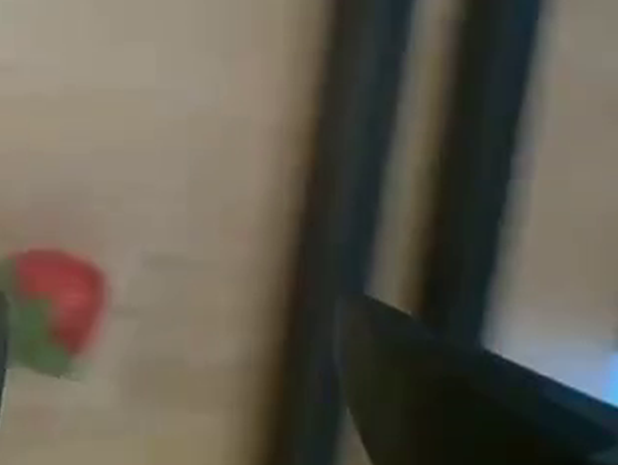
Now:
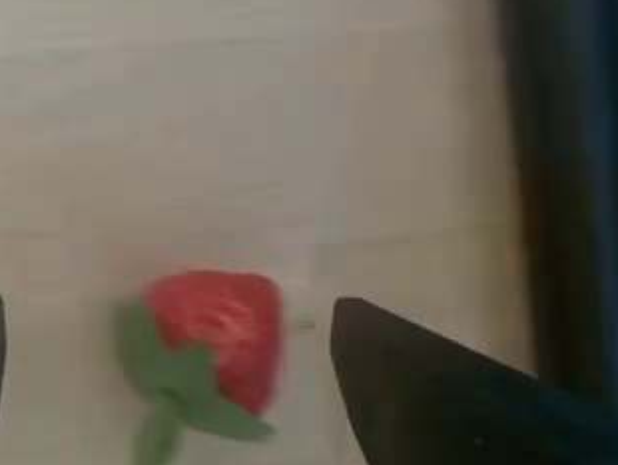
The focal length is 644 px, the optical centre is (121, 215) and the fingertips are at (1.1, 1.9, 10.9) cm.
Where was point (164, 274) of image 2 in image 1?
[27, 247]
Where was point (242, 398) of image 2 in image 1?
[63, 346]
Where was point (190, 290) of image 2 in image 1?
[43, 261]
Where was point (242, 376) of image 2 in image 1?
[67, 332]
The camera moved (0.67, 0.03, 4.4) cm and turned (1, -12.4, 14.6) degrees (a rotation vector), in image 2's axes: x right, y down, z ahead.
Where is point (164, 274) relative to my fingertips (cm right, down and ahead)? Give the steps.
Same point in image 1: (27, 247)
Lens distortion: small
Without the rotation = (27, 247) rotated by (-1, 12.4, -14.6) degrees = (178, 263)
Shift in x = 178 - 164 = 14 px
Pixels from centre = 178 - 121 = 57 px
Depth = (focal length * move right - pixels from centre * move ahead) / shift = (644 * 0.67 - 57 * 4.4) / 14 = (431.48 - 250.8) / 14 = 180.68 / 14 = 12.9 cm
Right of the camera = (x - centre x) * depth / focal length = (164 - 121) * 12.9 / 644 = 0.9 cm
Down from the camera = (y - centre y) * depth / focal length = (274 - 215) * 12.9 / 644 = 1.2 cm
From the fingertips = (right, down, depth) - fingertips = (0.9, 1.2, 12.9) - (1.1, 1.9, 10.9) = (-0.2, -0.7, 2.0) cm
Would the fingertips close on that exact spot? no
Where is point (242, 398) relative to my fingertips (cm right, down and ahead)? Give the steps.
Same point in image 1: (63, 346)
Lens distortion: small
Without the rotation = (63, 346) rotated by (-1, 12.4, -14.6) degrees = (239, 352)
Shift in y = 352 - 398 = -46 px
Pixels from centre = 352 - 215 = 137 px
Depth = (focal length * move down - pixels from centre * move ahead) / shift = (644 * 0.03 - 137 * 4.4) / (-46) = (19.32 - 602.8) / (-46) = -583.48 / (-46) = 12.7 cm
Right of the camera = (x - centre x) * depth / focal length = (242 - 121) * 12.7 / 644 = 2.4 cm
Down from the camera = (y - centre y) * depth / focal length = (398 - 215) * 12.7 / 644 = 3.6 cm
From the fingertips = (right, down, depth) - fingertips = (2.4, 3.6, 12.7) - (1.1, 1.9, 10.9) = (1.3, 1.7, 1.8) cm
Would the fingertips close on that exact spot? no
